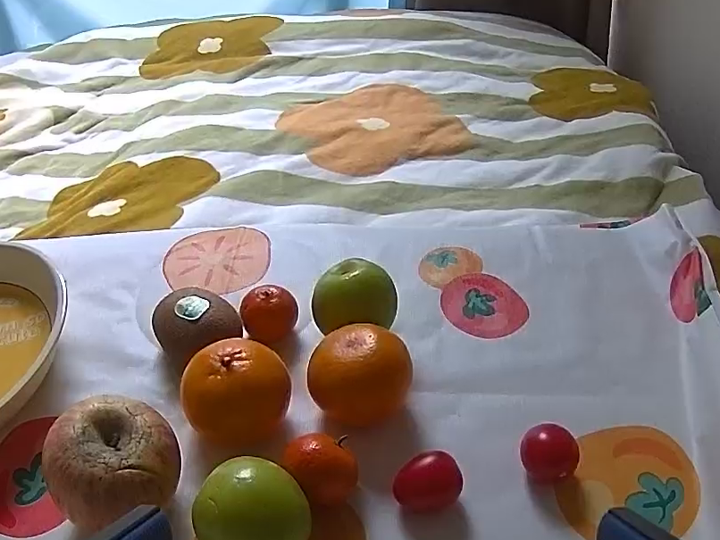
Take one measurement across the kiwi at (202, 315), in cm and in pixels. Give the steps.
Real size ≈ 5.0 cm
Edges: (156, 340), (227, 302)
Size in pixels = sqrt((227 - 156)^2 + (340 - 302)^2) = 81 px
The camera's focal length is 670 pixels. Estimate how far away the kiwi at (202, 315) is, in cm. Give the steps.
Distance = focal length * real size / size in pixels = 670 * 5.0 / 81 = 41.4 cm
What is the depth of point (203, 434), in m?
0.355
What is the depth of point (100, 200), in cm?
85.5
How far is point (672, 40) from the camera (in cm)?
115.9
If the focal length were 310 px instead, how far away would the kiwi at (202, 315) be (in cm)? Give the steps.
Distance = focal length * real size / size in pixels = 310 * 5.0 / 81 = 19.1 cm
